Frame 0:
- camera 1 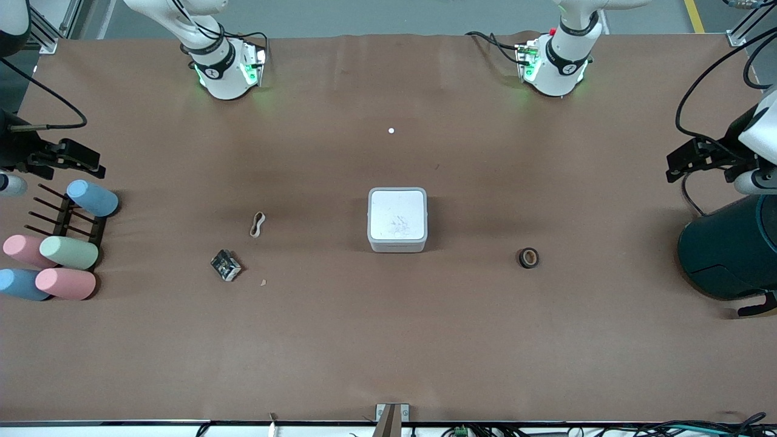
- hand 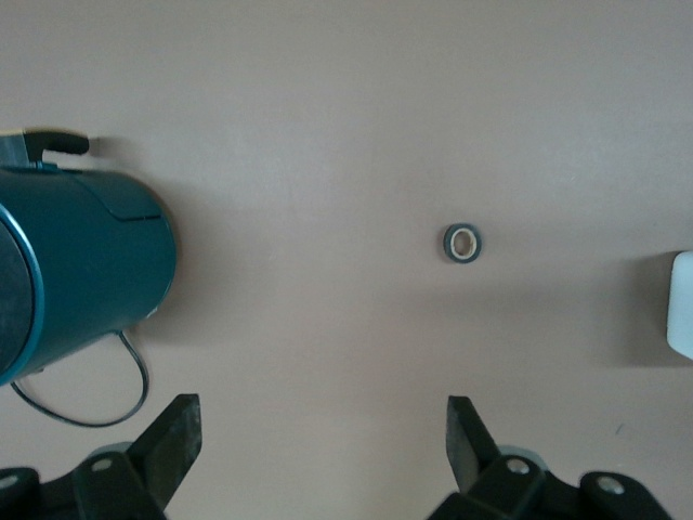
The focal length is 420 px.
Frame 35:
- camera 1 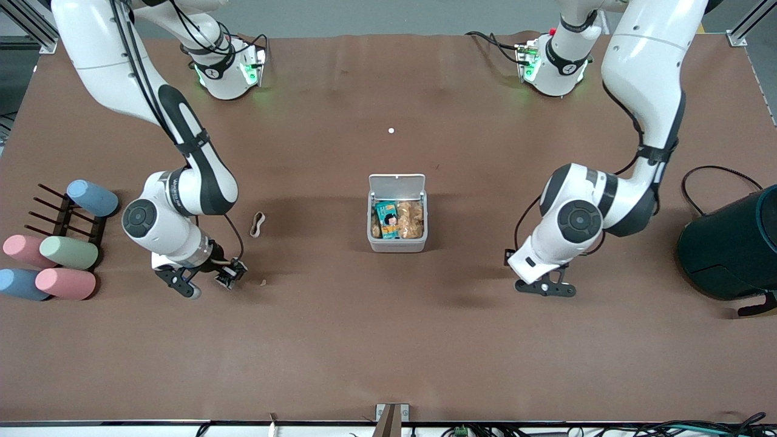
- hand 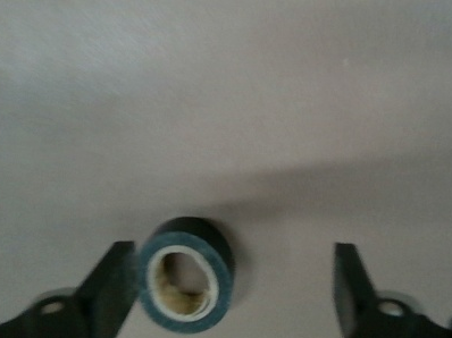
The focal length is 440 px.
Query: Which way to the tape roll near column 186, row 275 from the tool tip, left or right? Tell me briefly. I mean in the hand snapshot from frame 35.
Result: Left, no doubt.
